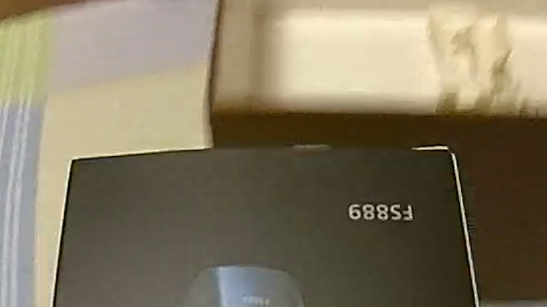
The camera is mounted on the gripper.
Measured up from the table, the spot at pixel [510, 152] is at 10 cm.
